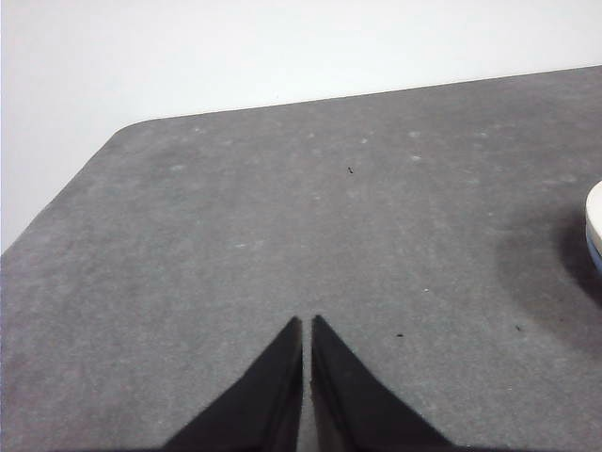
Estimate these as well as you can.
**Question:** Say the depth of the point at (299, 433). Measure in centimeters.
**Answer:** I'd estimate 22.3 centimeters.

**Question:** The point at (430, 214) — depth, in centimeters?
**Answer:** Estimated at 38.6 centimeters.

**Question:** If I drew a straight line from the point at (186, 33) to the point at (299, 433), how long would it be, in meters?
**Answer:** Approximately 0.601 meters.

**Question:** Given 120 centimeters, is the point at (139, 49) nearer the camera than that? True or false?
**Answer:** True.

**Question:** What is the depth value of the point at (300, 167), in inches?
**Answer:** Somewhere near 19.7 inches.

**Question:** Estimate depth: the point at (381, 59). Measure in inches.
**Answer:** The depth is 26.4 inches.

